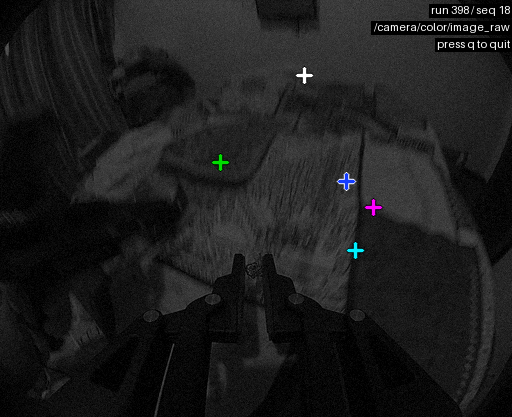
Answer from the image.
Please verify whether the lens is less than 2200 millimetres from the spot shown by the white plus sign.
yes

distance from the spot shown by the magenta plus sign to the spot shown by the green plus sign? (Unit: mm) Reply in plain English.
Looks like 253 millimetres.

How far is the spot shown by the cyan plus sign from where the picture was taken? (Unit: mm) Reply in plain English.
It's 154 millimetres away.

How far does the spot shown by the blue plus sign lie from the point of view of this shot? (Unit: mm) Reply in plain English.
217 millimetres or so.

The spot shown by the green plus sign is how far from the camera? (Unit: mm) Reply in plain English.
335 millimetres or so.

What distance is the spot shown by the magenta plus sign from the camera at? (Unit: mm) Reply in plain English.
The depth is 184 millimetres.

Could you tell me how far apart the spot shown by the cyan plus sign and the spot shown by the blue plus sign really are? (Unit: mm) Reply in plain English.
They're about 98 millimetres apart.

